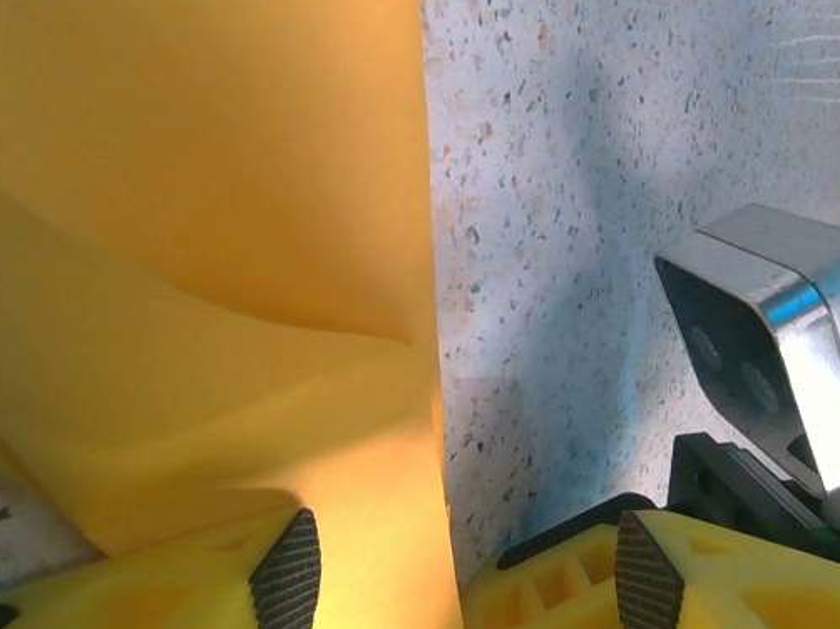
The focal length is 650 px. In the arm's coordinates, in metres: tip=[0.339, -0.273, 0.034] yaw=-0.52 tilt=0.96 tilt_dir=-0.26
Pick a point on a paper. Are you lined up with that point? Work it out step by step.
Paper: at (173, 153)
Going straight down, the gripper lands at: (382, 503)
Error right in the image: about -0.025 m
Error up in the image: about 0.055 m
Image right, in the arm's axes = (cos(yaw), sin(yaw)) = (cos(-0.52), sin(-0.52)) = (0.868, -0.497)
Image up, in the arm's axes = (-sin(yaw), cos(yaw)) = (0.497, 0.868)
Move = error right * image right + error up * image up = -0.025 * (0.868, -0.497) + 0.055 * (0.497, 0.868) = (0.006, 0.060) m
Goal = tip + move = (0.339, -0.273) + (0.006, 0.060) = (0.345, -0.213) m
Distance to move = sqrt(0.006^2 + 0.060^2) = 0.060 m
Lined up (within 0.02 m)? 0.060 >= 0.02, so no
